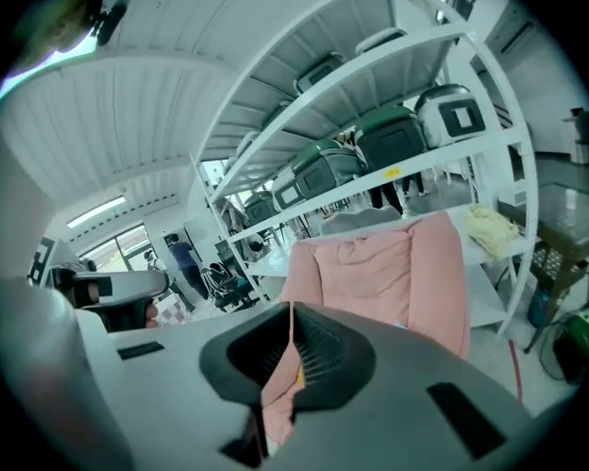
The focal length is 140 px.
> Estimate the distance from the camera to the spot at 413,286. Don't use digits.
Three hundred twenty-six millimetres
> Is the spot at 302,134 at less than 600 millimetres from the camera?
No
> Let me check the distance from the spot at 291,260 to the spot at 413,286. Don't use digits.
Four hundred ninety-four millimetres
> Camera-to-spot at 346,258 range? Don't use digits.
Four hundred ninety-eight millimetres
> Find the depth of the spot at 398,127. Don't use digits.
Four hundred twelve millimetres
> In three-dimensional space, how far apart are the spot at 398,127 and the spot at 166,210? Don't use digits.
Four thousand seven hundred forty-nine millimetres
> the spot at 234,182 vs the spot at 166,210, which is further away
The spot at 166,210
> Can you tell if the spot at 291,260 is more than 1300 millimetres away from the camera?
No
